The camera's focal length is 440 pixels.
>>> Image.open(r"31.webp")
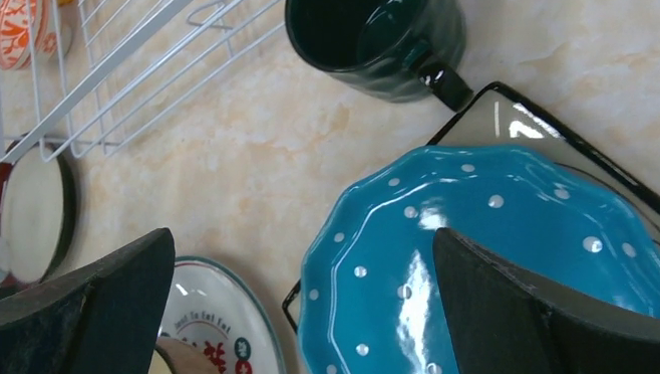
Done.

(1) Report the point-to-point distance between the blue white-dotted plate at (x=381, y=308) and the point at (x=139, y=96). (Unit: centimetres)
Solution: 34.7
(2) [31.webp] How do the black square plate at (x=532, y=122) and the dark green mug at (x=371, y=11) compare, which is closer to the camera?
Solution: black square plate
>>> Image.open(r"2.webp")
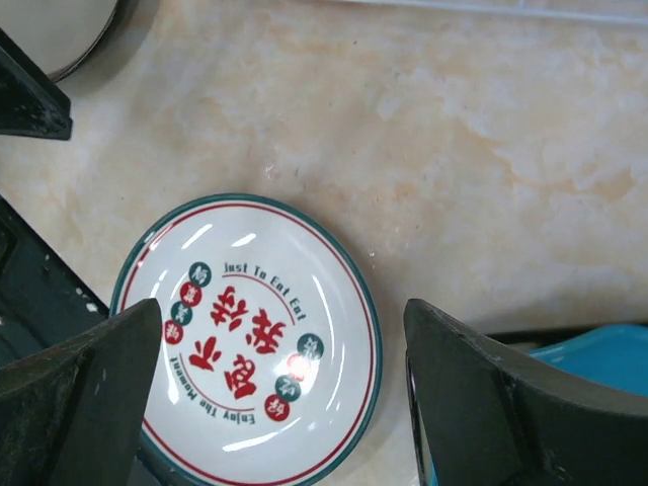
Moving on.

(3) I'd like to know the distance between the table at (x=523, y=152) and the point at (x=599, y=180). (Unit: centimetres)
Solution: 4.2
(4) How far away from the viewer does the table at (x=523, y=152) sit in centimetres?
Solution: 25.9
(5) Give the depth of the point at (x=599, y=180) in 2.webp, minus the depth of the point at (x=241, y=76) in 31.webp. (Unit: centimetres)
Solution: -13.3
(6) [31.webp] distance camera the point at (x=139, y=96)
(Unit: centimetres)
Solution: 45.6
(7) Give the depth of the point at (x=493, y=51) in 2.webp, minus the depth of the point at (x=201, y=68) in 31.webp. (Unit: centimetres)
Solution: -14.5
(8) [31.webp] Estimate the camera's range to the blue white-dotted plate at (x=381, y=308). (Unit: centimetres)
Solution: 26.4
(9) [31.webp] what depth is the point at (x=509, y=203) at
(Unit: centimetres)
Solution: 23.4
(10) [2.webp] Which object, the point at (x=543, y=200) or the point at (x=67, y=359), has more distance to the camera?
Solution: point at (x=543, y=200)
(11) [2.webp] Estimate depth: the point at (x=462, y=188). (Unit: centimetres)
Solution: 26.8
